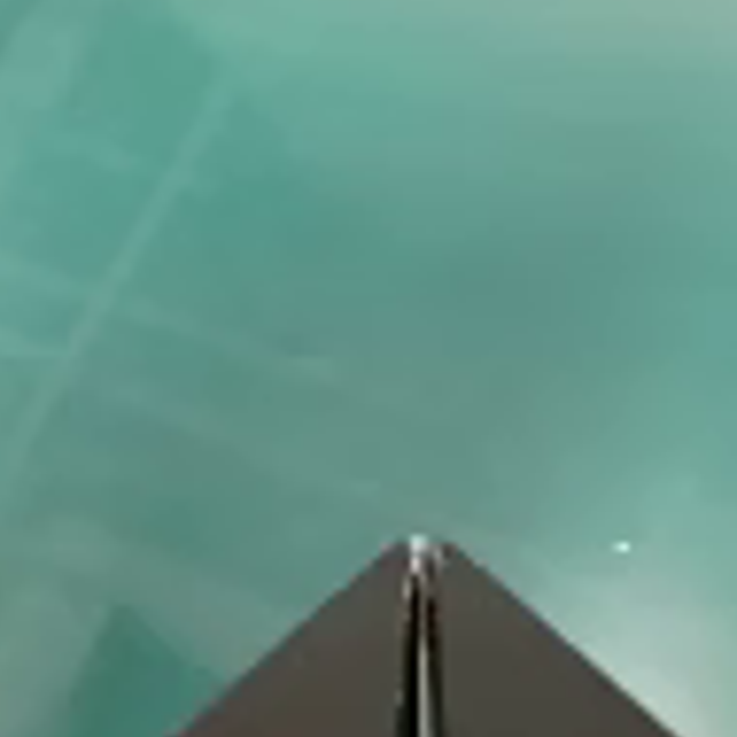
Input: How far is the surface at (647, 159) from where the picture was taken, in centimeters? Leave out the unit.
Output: 50.6
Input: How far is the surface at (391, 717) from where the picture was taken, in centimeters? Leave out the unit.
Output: 12.9
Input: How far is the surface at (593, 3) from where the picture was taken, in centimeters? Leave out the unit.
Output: 53.4
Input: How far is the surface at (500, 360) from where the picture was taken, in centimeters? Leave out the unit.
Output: 49.8
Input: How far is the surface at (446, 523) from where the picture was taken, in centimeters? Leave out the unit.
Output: 48.4
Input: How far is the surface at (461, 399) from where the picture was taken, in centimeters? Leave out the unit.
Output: 49.7
